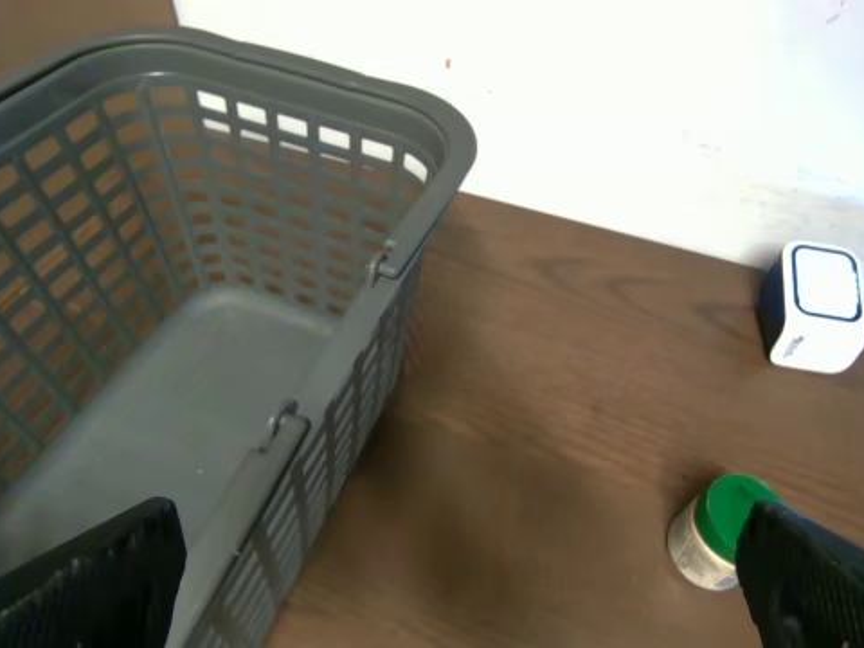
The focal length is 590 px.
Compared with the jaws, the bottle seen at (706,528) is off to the right.
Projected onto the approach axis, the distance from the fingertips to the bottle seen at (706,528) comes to 0.258 meters.
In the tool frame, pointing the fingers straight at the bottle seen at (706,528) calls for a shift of 0.190 meters right and 0.261 meters down.
